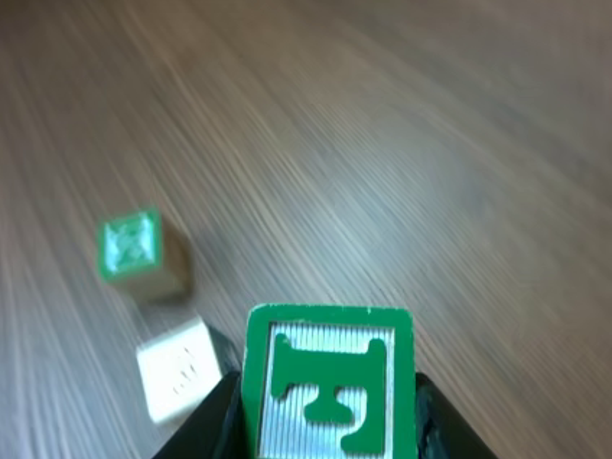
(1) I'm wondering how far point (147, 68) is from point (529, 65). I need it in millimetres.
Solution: approximately 242 millimetres
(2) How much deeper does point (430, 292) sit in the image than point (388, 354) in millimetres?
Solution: approximately 120 millimetres
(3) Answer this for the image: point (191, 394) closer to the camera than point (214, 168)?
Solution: yep
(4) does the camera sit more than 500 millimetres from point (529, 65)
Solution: nope
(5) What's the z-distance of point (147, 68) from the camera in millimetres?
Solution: approximately 323 millimetres
